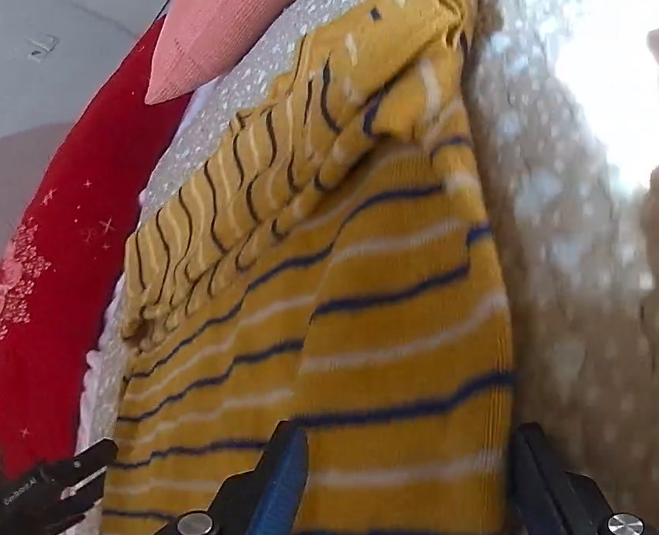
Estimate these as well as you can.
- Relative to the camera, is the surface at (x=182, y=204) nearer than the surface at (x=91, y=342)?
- Yep.
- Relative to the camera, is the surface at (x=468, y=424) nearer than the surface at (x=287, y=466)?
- Nope.
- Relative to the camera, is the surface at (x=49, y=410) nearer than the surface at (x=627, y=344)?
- Nope.
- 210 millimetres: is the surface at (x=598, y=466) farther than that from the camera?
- Nope.
